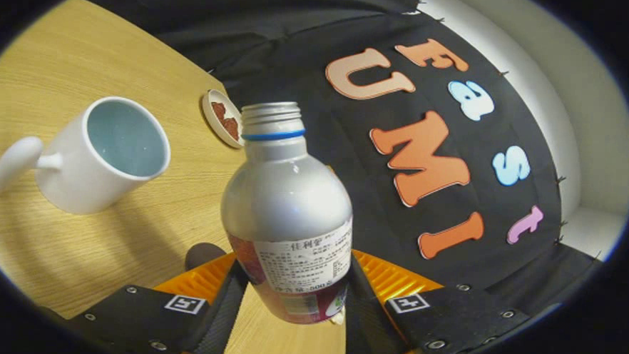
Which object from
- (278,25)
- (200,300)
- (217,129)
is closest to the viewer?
(200,300)

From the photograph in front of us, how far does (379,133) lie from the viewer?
0.809 m

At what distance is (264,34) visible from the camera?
2.203 ft

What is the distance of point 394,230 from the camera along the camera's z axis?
0.807m

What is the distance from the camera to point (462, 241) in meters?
0.750

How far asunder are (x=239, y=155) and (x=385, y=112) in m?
0.548

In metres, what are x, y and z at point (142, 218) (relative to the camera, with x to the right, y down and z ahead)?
(-0.191, 0.055, 0.206)

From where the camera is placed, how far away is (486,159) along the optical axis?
748 mm

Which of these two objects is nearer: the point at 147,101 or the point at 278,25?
the point at 147,101

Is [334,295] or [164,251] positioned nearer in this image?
[334,295]

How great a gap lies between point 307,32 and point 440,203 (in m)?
0.889

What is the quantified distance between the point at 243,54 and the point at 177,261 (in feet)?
2.645

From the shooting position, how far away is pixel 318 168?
10.6cm

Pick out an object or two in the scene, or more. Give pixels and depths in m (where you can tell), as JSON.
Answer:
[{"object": "small round coaster", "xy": [223, 116]}, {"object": "pale wall", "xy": [556, 91]}, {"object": "white cup", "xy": [96, 156]}, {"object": "silver bottle", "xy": [287, 207], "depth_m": 0.092}, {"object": "wooden table", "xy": [63, 71]}]

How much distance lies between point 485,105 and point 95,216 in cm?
118.6

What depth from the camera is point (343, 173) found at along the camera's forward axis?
0.827 meters

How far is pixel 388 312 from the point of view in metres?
0.076

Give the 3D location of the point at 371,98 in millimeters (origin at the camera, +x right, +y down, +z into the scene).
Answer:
(218, -328, 804)
